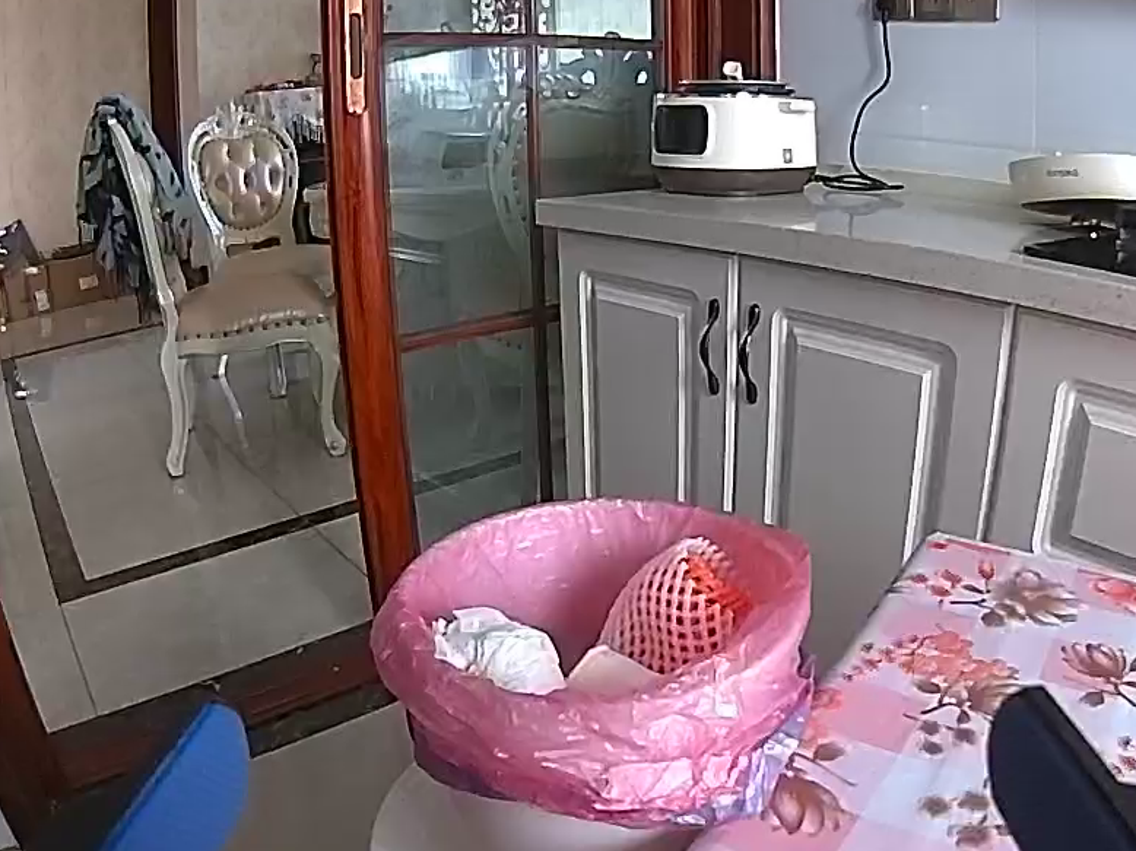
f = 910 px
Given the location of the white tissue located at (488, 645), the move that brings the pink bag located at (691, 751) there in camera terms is 105 mm to the left, 41 mm up and 53 mm forward.
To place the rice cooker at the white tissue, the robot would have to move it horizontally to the left in the image.
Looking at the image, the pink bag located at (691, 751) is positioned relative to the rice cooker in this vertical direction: down.
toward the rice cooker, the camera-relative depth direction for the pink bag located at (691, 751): farther
